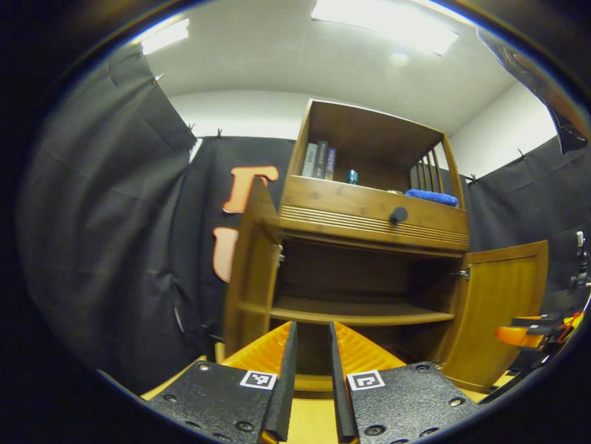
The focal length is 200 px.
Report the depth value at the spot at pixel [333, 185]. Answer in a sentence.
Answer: I'd say 49.1 cm.
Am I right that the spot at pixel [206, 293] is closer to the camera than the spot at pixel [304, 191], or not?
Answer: no
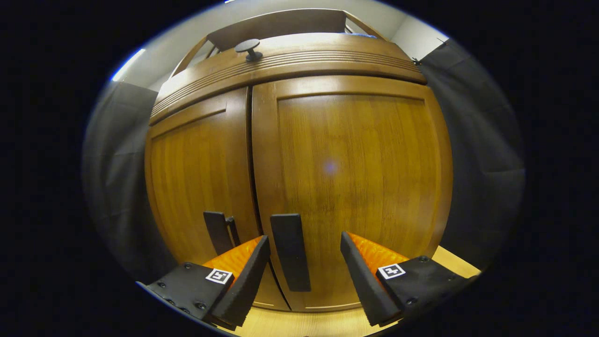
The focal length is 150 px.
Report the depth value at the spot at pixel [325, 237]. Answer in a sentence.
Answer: I'd say 15.6 cm.
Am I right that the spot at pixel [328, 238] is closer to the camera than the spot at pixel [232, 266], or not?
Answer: no
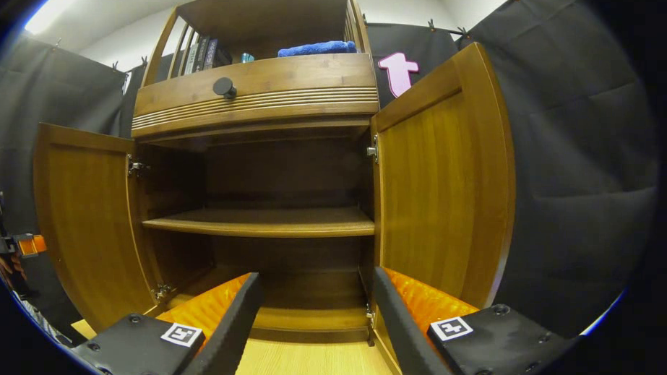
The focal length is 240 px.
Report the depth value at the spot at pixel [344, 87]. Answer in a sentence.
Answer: I'd say 39.5 cm.
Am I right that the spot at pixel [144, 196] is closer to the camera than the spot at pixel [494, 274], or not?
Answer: no
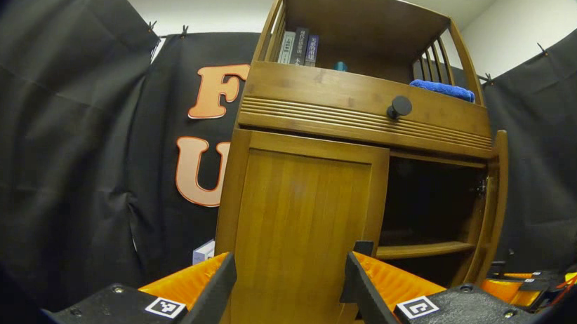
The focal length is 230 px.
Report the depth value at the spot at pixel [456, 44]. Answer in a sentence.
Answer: I'd say 48.3 cm.
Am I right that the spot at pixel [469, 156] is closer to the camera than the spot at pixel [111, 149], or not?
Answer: yes
